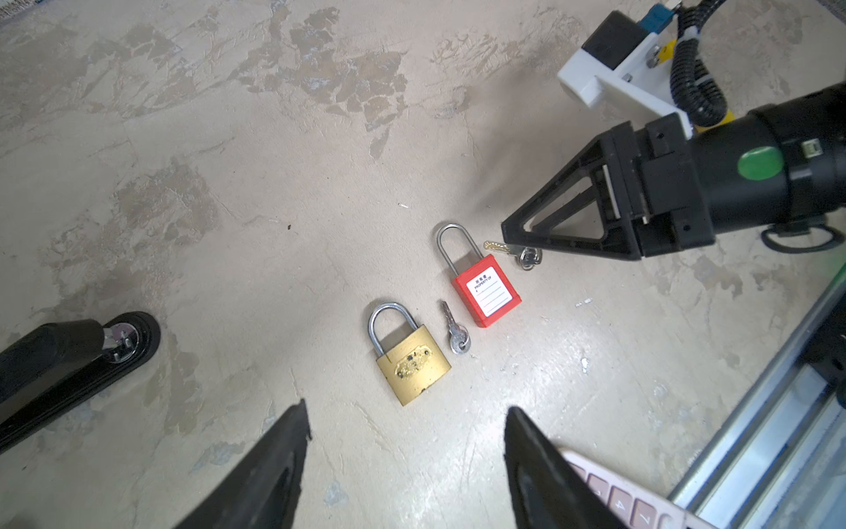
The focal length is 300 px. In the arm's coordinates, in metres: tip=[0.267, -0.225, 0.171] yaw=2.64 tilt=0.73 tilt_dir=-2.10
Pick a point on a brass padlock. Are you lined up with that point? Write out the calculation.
Brass padlock: pixel (412, 364)
Where the gripper would land if lowered straight down: (398, 376)
Gap right in the picture: about 0.011 m
Gap up in the picture: about 0.008 m
Picture right, in the arm's axes = (cos(yaw), sin(yaw)) = (cos(2.64), sin(2.64)) = (-0.877, 0.481)
Picture up, in the arm's axes = (-sin(yaw), cos(yaw)) = (-0.481, -0.877)
Move = gap right * picture right + gap up * picture up = 0.011 * (-0.877, 0.481) + 0.008 * (-0.481, -0.877) = (-0.013, -0.002) m
Target = tip + move = (0.267, -0.225) + (-0.013, -0.002) = (0.254, -0.227) m
Length of the move = sqrt((-0.013)^2 + (-0.002)^2) = 0.013 m
Lined up (within 0.02 m)? 0.013 < 0.02, so yes
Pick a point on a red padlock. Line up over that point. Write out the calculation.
Red padlock: pixel (486, 291)
Where the gripper would land if lowered straight down: (398, 376)
Gap right in the picture: about 0.072 m
Gap up in the picture: about 0.061 m
Picture right, in the arm's axes = (cos(yaw), sin(yaw)) = (cos(2.64), sin(2.64)) = (-0.877, 0.481)
Picture up, in the arm's axes = (-sin(yaw), cos(yaw)) = (-0.481, -0.877)
Move = gap right * picture right + gap up * picture up = 0.072 * (-0.877, 0.481) + 0.061 * (-0.481, -0.877) = (-0.092, -0.019) m
Target = tip + move = (0.267, -0.225) + (-0.092, -0.019) = (0.175, -0.244) m
Length of the move = sqrt((-0.092)^2 + (-0.019)^2) = 0.094 m
Already lined up (within 0.02 m)? 0.094 >= 0.02, so no
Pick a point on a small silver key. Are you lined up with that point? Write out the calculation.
Small silver key: pixel (459, 337)
Where the gripper would land if lowered straight down: (398, 376)
Gap right in the picture: about 0.052 m
Gap up in the picture: about 0.027 m
Picture right, in the arm's axes = (cos(yaw), sin(yaw)) = (cos(2.64), sin(2.64)) = (-0.877, 0.481)
Picture up, in the arm's axes = (-sin(yaw), cos(yaw)) = (-0.481, -0.877)
Move = gap right * picture right + gap up * picture up = 0.052 * (-0.877, 0.481) + 0.027 * (-0.481, -0.877) = (-0.059, 0.001) m
Target = tip + move = (0.267, -0.225) + (-0.059, 0.001) = (0.208, -0.224) m
Length of the move = sqrt((-0.059)^2 + 0.001^2) = 0.059 m
Lined up (within 0.02 m)? 0.059 >= 0.02, so no
